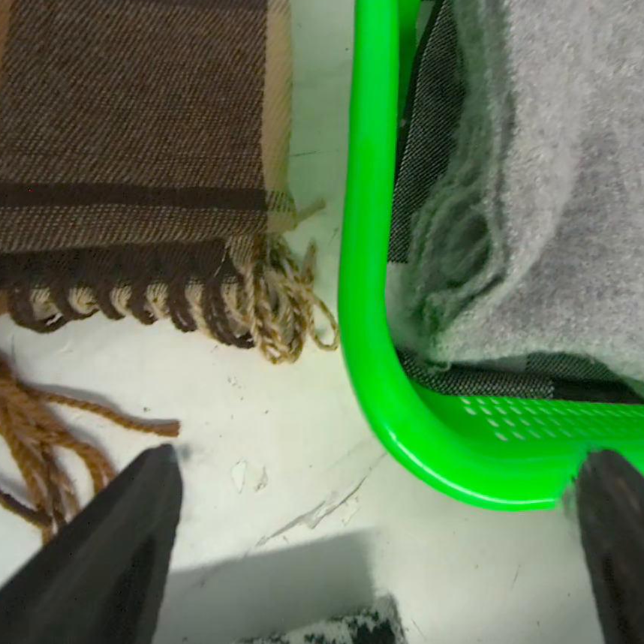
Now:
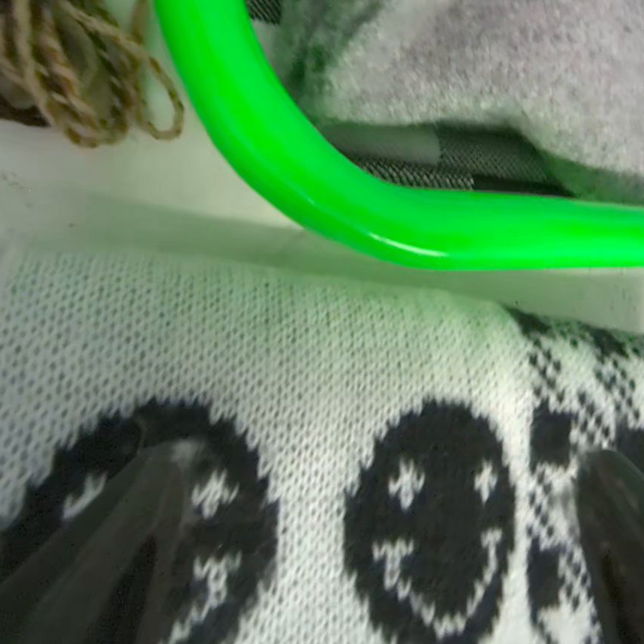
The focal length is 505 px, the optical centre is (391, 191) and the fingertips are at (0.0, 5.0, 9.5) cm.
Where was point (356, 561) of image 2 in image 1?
out of view
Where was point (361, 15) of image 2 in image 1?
[462, 302]
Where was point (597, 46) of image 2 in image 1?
out of view
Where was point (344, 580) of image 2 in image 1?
out of view
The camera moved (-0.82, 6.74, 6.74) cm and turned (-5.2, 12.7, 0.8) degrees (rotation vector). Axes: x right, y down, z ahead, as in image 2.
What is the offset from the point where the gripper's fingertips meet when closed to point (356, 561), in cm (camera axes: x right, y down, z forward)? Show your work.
Same point in image 1: out of view, so can't triangulate
Depth ≈ 14.9 cm
Right of the camera ≈ -1.0 cm
Down from the camera ≈ 10.2 cm
From the fingertips = (right, down, depth) - fingertips = (-1.0, 10.2, 14.9) - (0.0, 5.0, 9.5) = (-1.0, 5.2, 5.4) cm
Is that point where the fingertips would close? no
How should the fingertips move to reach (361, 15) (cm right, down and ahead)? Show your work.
Same point in image 1: (462, 302)
Lens distortion: small, but non-square pixels can throw off triangulation
Depth ≈ 14.0 cm
Right of the camera ≈ -0.8 cm
Down from the camera ≈ -4.6 cm
From the fingertips = (right, down, depth) - fingertips = (-0.8, -4.6, 14.0) - (0.0, 5.0, 9.5) = (-0.8, -9.6, 4.5) cm
Is that point where the fingertips would close? no
